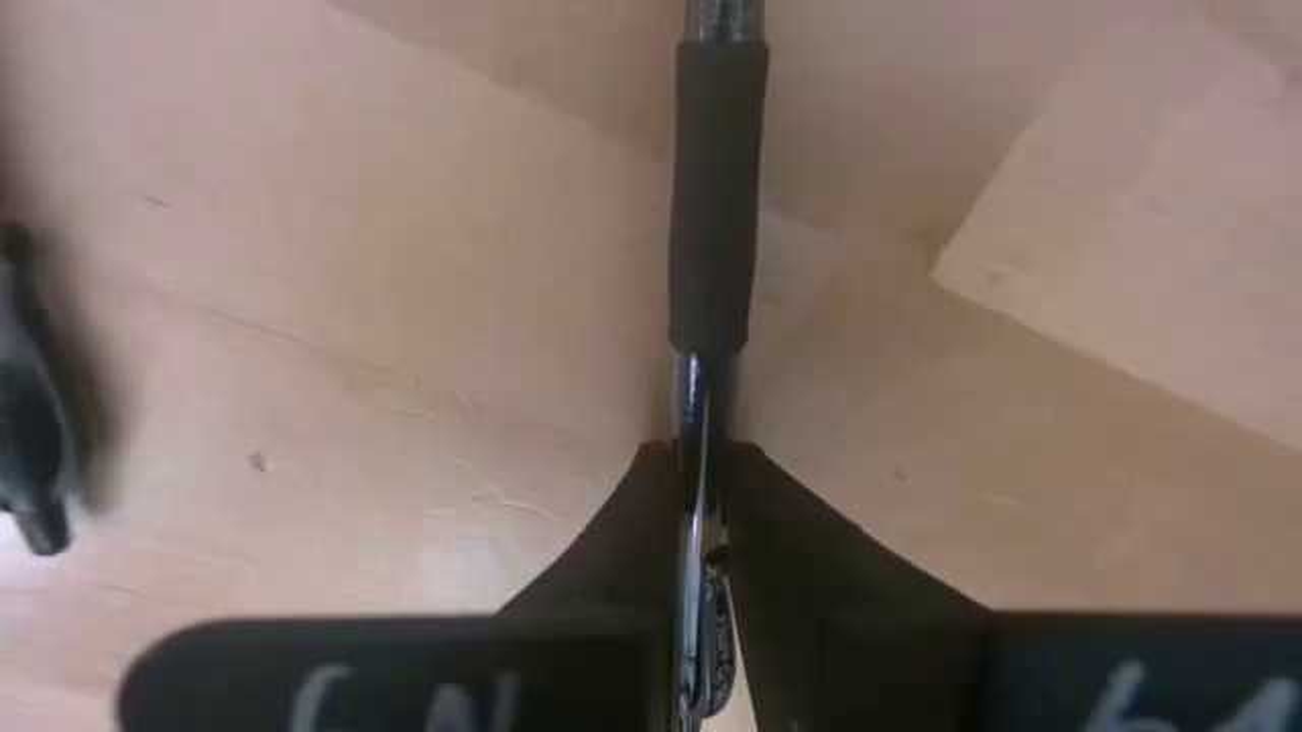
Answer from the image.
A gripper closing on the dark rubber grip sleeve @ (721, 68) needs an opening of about 1 centimeter.
